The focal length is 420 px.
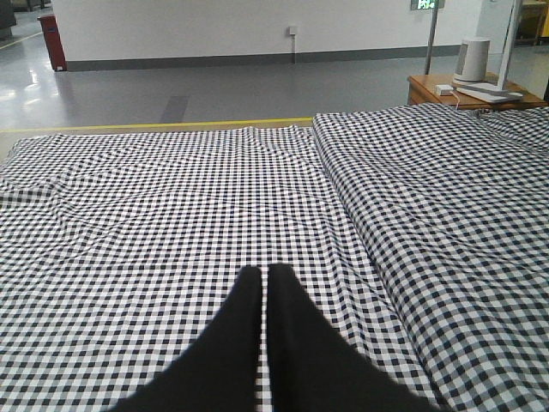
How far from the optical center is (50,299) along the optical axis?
77.4 centimetres

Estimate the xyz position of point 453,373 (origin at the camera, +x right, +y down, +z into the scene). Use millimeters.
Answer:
(241, 238, 551)

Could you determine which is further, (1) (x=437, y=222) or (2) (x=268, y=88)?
(2) (x=268, y=88)

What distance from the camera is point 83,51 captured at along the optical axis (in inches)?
179.83

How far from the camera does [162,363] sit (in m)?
0.641

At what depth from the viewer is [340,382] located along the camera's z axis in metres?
0.066

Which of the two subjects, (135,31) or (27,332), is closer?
(27,332)

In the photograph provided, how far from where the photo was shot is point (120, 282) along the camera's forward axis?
80.6 centimetres

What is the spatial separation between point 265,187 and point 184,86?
3161 millimetres

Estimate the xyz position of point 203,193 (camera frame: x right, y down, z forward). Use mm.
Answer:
(-161, 14, 1105)

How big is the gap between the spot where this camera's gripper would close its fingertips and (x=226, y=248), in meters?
0.784

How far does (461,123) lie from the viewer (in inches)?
48.36

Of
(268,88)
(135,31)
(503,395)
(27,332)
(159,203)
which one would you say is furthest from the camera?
(135,31)

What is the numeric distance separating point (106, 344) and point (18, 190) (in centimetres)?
65.1

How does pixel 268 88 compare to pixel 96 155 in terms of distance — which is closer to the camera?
pixel 96 155

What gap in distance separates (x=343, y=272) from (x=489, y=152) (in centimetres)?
54.1

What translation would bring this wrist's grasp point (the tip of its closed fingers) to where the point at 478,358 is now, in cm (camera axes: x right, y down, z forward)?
(26.6, 18.4, 41.8)

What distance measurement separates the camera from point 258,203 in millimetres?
1050

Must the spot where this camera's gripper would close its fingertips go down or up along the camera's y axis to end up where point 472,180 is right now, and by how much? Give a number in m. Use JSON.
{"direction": "up", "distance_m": 0.046}

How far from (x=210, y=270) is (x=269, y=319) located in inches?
29.50

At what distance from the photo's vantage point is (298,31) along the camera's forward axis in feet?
15.102

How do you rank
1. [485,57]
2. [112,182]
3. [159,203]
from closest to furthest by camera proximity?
[159,203] → [112,182] → [485,57]

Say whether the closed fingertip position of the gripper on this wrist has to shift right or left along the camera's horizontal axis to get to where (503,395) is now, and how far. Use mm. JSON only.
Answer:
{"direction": "right", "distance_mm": 273}

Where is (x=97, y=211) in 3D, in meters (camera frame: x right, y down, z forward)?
(-0.411, 0.057, 1.043)

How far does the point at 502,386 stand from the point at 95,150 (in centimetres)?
126.8

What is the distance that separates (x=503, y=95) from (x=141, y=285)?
62.09 inches

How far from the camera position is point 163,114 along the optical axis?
3344mm
